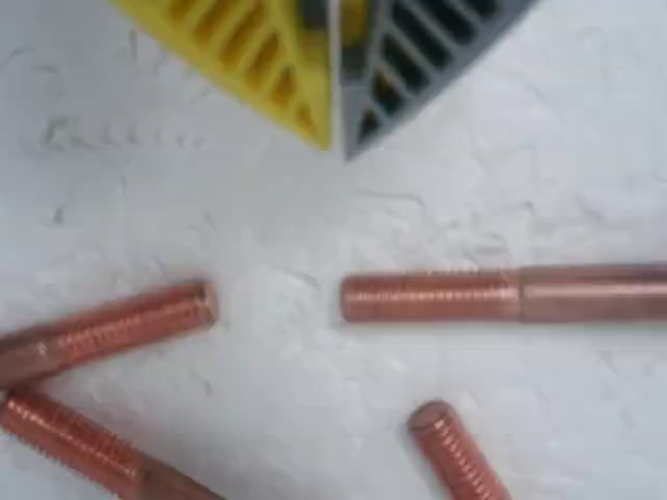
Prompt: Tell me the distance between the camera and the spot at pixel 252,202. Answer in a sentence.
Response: The estimated depth of the spot at pixel 252,202 from the camera is 5.8 in.

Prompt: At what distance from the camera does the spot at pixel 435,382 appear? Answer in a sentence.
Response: The depth of the spot at pixel 435,382 is 5.7 in.

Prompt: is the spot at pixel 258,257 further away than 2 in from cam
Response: Yes.

